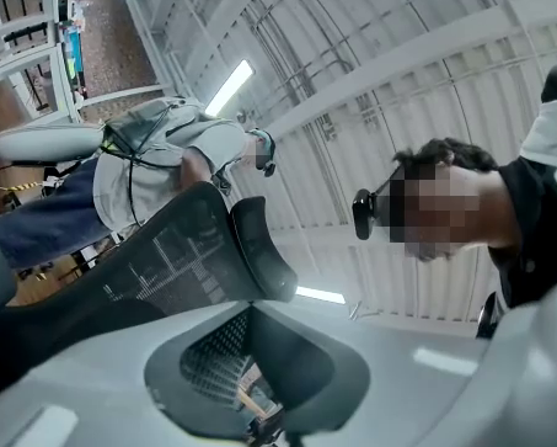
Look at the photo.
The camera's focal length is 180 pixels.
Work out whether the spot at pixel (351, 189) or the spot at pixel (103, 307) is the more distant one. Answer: The spot at pixel (351, 189).
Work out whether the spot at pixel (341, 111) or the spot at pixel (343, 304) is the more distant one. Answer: The spot at pixel (343, 304).
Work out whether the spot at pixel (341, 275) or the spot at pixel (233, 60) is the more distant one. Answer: The spot at pixel (341, 275).
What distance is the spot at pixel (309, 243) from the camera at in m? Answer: 2.60m.
